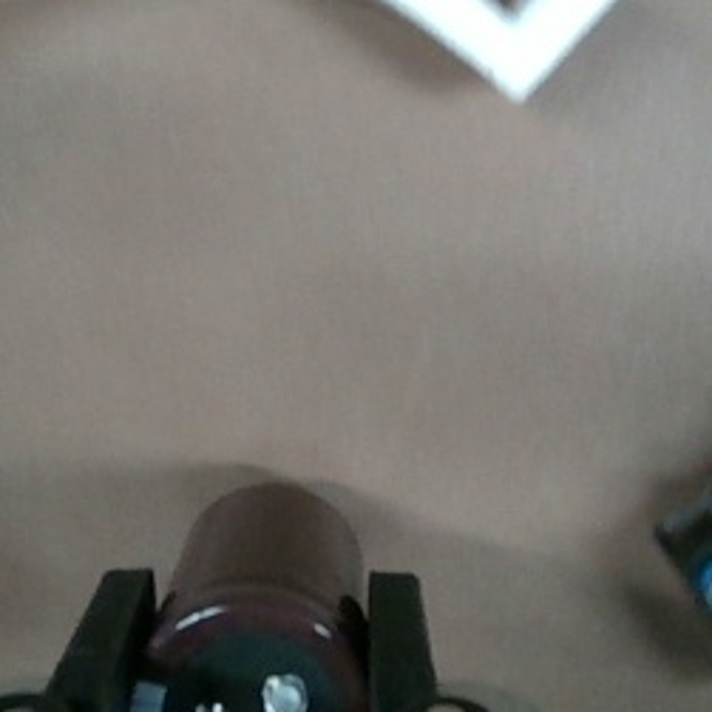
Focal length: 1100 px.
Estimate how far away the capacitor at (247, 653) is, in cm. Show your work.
Physical size ≈ 2.7 cm
Edges: (146, 653), (364, 653)
Size in the image = 364 − 146 = 218 px
Distance from the camera = focal length × physical size ÷ size in the image = 1100 × 2.7 ÷ 218 = 13.6 cm
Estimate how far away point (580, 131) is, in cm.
17.7
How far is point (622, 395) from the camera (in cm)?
18.2
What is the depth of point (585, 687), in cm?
18.7
